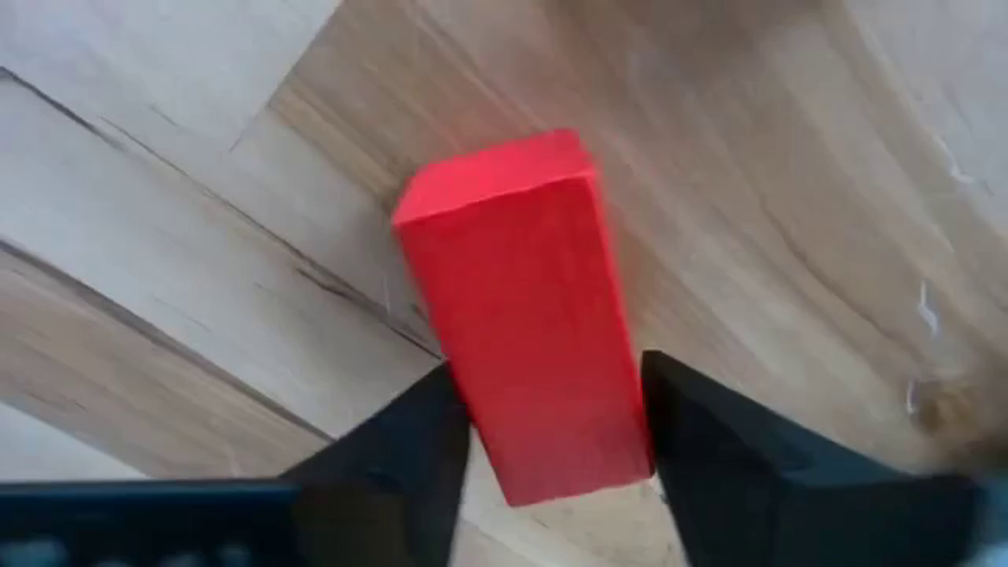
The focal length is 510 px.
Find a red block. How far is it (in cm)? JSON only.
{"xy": [528, 315], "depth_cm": 7.5}
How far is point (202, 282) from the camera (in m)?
0.108
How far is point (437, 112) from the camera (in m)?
0.092
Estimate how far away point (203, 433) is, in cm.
12.8
